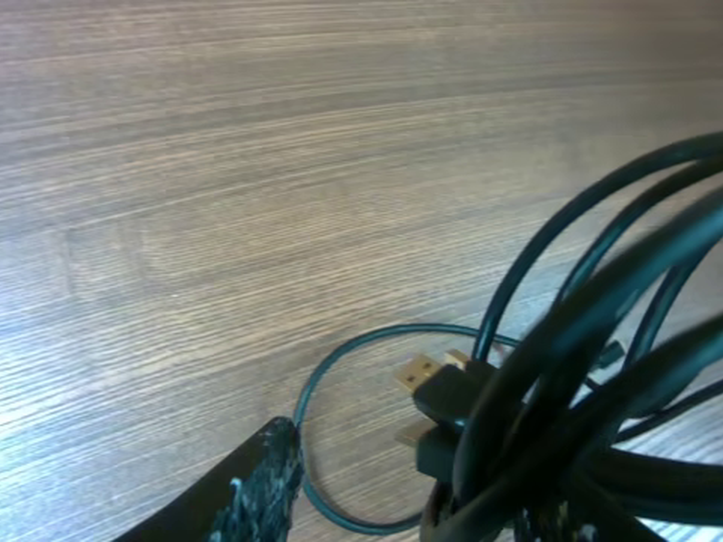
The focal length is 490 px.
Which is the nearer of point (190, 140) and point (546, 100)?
point (190, 140)

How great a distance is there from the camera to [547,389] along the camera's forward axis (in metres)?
0.086

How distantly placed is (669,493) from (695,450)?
0.355m

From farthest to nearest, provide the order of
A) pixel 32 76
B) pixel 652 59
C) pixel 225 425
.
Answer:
pixel 652 59 → pixel 32 76 → pixel 225 425

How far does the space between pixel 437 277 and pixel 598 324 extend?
10.17 inches

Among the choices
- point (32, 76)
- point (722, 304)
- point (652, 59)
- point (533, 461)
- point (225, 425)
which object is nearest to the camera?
point (533, 461)

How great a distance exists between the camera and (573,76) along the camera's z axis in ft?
1.396

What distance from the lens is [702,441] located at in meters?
0.358

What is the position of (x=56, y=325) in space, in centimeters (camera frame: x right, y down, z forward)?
(-16.4, 3.0, 27.9)

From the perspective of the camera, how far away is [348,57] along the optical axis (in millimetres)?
371

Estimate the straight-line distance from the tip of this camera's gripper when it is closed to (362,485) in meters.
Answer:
0.220

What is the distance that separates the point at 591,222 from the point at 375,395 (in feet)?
0.751

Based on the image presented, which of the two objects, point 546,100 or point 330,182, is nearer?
point 330,182

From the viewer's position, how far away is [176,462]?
0.275 m

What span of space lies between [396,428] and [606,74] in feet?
1.230

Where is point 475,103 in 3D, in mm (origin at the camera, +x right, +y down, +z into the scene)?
(93, -136, 389)

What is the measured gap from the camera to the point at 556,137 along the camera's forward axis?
40.1cm

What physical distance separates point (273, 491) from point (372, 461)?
0.764 ft

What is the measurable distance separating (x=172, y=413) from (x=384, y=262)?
0.157m

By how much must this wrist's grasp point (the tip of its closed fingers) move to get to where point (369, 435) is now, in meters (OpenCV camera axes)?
(-0.002, 0.068, 0.207)

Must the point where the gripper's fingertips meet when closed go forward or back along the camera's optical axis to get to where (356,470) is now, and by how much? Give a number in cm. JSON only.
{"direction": "forward", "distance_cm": 20.0}

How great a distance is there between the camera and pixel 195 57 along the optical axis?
1.117 ft

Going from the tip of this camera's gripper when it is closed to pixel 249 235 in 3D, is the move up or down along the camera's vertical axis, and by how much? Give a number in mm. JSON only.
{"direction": "up", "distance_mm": 56}

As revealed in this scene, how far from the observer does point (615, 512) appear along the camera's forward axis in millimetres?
58

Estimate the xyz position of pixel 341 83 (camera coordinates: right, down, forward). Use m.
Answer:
(-0.014, -0.138, 0.363)

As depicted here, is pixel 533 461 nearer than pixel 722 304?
Yes

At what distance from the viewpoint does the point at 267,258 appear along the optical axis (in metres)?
0.316
